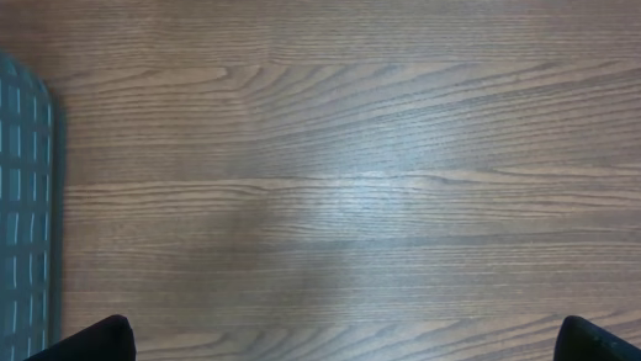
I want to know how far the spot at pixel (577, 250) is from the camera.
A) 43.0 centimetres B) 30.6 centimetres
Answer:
A)
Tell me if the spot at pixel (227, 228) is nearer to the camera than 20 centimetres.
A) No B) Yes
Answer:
A)
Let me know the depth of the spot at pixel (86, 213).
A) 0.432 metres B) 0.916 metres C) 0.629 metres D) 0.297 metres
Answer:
A)
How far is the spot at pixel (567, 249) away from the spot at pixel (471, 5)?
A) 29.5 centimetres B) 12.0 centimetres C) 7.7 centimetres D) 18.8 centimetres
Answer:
A)
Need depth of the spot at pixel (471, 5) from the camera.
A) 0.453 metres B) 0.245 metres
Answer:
A)
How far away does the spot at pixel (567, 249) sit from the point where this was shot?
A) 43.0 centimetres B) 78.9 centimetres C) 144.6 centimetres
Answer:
A)
